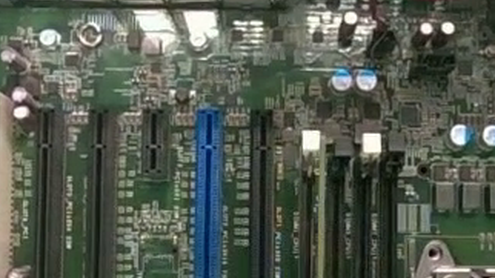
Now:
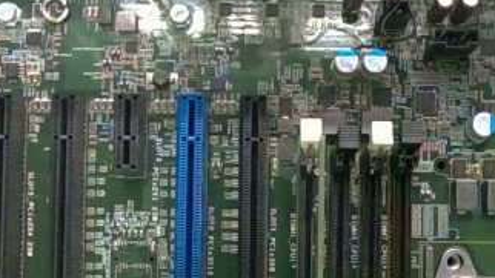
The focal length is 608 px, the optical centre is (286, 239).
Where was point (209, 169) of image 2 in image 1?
[224, 173]
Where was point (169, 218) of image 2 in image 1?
[189, 216]
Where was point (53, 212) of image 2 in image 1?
[89, 210]
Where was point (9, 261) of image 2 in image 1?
[52, 253]
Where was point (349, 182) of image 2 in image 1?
[344, 184]
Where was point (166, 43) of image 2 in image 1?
[186, 64]
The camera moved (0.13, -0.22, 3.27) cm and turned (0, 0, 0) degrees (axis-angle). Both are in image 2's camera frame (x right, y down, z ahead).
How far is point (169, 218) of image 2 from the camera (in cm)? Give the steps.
In image 1: (189, 216)
Lens distortion: small
Without the rotation = (189, 216) rotated by (0, 0, 0) degrees = (189, 216)
Disparity in x = 189 - 169 = 20 px
Pixels from centre = 189 - 286 = -97 px
Depth = (focal length * move right - pixels from centre * move ahead) / disparity = (608 * 0.13 - (-97) * 3.27) / 20 = (79.04 - (-317.19)) / 20 = 396.23 / 20 = 19.8 cm
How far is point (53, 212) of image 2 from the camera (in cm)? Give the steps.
In image 1: (89, 210)
Lens distortion: small
Without the rotation = (89, 210) rotated by (0, 0, 0) degrees = (89, 210)
Disparity in x = 89 - 53 = 36 px
Pixels from centre = 89 - 286 = -197 px
Depth = (focal length * move right - pixels from centre * move ahead) / disparity = (608 * 0.13 - (-197) * 3.27) / 36 = (79.04 - (-644.19)) / 36 = 723.23 / 36 = 20.1 cm
